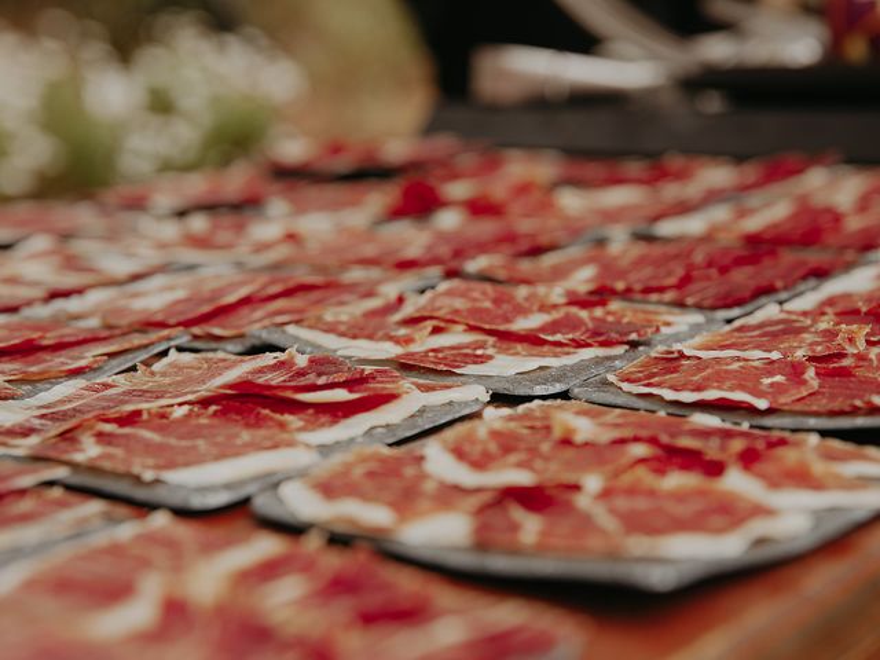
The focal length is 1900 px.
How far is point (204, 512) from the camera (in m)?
0.713
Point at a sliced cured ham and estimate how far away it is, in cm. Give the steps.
Location: (666, 270)
Opposite edges: (468, 267), (850, 261)
Apparent size = √((850 − 468)² + (267 − 261)²) = 382 px
Real size ≈ 23.1 cm
Depth = focal length × real size / apparent size = 1900 × 23.1 / 382 = 114.9 cm
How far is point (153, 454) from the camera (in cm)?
75.6
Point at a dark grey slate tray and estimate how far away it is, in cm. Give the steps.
Location: (593, 565)
Opposite edges: (257, 516), (873, 516)
Apparent size = 873 − 257 = 616 px
Real size ≈ 20.9 cm
Depth = focal length × real size / apparent size = 1900 × 20.9 / 616 = 64.5 cm
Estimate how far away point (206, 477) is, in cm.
73.3
